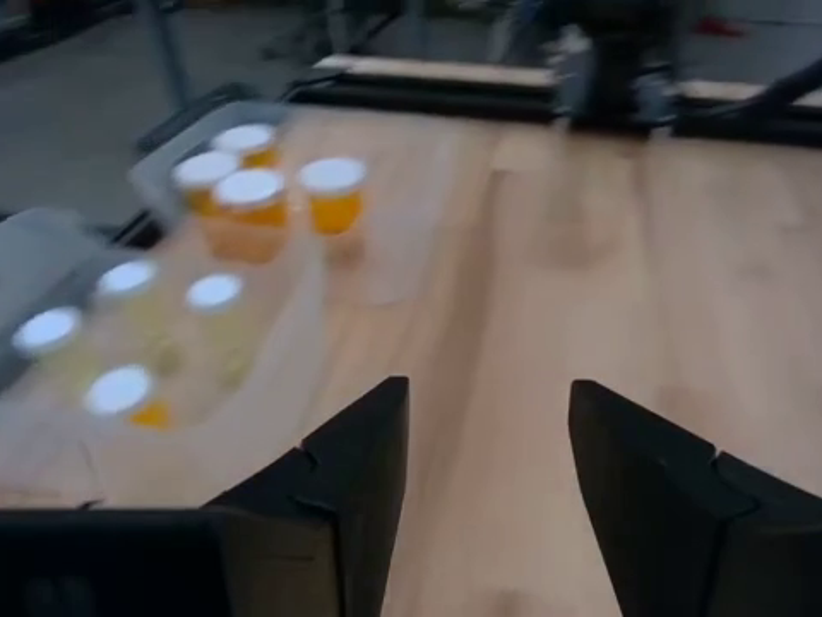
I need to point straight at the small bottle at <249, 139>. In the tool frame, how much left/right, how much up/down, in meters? 0.164 meters left, 0.037 meters up
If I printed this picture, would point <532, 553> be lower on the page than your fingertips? yes
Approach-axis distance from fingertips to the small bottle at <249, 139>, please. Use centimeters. approximately 34.7 centimeters
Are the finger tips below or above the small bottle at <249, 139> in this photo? below
